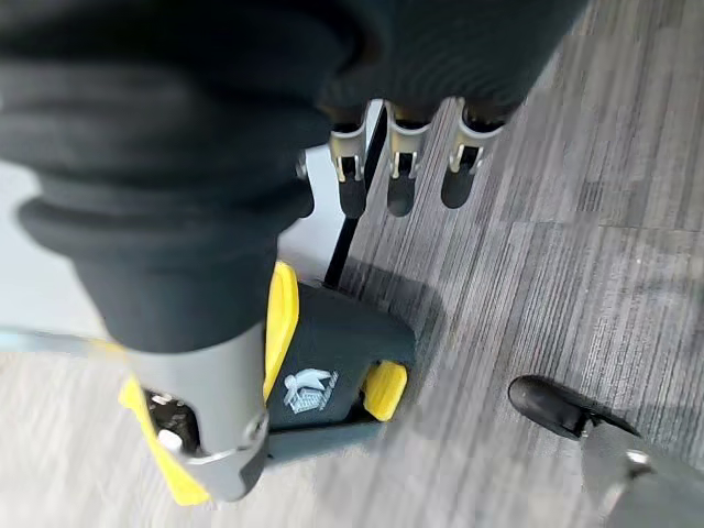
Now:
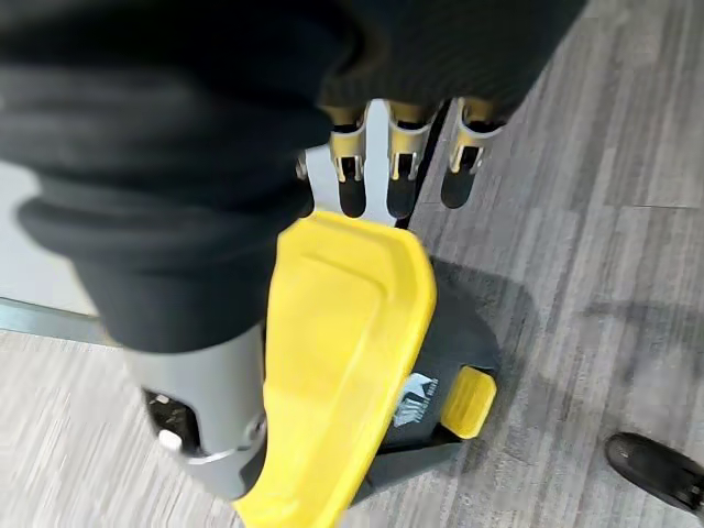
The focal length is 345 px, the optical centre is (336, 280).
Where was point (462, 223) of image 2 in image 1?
[394, 237]
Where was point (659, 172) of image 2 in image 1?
[544, 191]
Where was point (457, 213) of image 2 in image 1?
[390, 226]
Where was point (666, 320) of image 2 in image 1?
[537, 320]
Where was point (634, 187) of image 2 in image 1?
[523, 205]
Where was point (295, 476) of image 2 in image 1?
hidden
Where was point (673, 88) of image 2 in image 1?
[564, 114]
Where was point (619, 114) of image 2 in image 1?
[518, 139]
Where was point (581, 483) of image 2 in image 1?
[468, 455]
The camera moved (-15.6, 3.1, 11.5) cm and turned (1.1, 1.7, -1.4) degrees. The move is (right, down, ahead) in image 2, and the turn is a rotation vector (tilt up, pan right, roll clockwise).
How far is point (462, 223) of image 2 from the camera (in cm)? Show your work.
Same point in image 1: (394, 237)
Lens distortion: small
With the camera's turn undone = (394, 237) rotated by (-1.1, -1.7, 1.4) degrees = (384, 245)
Parallax in x = 384 - 462 = -78 px
Pixels from centre = 384 - 336 = 48 px
Depth = (focal length * move right - pixels from centre * move ahead) / parallax = (345 * (-15.6) - 48 * 11.5) / (-78) = (-5382 - 552) / (-78) = -5934 / (-78) = 76.1 cm
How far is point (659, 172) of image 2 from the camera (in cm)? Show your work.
Same point in image 1: (544, 191)
Lens distortion: small
With the camera's turn undone = (544, 191) rotated by (-1.1, -1.7, 1.4) degrees = (531, 204)
Parallax in x = 531 - 659 = -128 px
Pixels from centre = 531 - 336 = 195 px
Depth = (focal length * move right - pixels from centre * move ahead) / parallax = (345 * (-15.6) - 195 * 11.5) / (-128) = (-5382 - 2242.5) / (-128) = -7624.5 / (-128) = 59.6 cm
